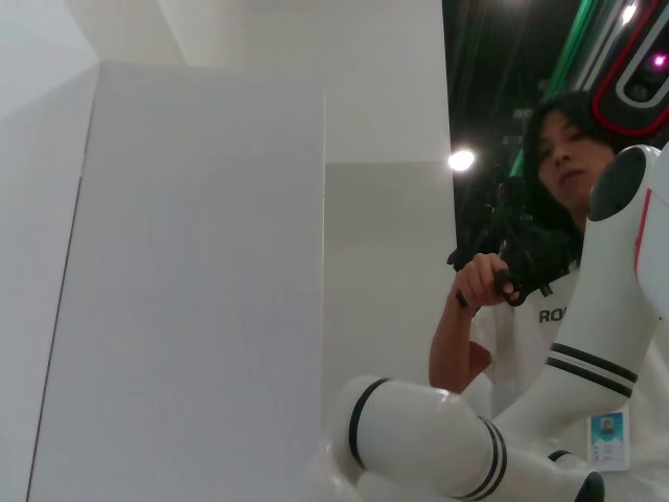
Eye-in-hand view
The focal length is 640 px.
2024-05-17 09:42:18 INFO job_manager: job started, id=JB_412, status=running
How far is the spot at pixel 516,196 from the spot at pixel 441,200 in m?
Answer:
0.80 m.
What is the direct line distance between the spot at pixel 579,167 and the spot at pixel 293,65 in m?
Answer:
1.48 m.
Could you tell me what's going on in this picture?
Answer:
A person with dark hair and a light shirt stands holding a black device behind a white robot arm, with plain pale panels filling the left side.
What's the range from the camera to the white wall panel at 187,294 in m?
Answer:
0.97 m.
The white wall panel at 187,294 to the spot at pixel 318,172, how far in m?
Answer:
0.30 m.
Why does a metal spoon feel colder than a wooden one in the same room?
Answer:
Metal conducts heat away from your hand faster than wood does, so it feels colder even at the same temperature.
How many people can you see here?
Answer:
One
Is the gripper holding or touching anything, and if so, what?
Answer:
No gripper is visible
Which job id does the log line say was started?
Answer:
The log line gives the job id as JB_412.
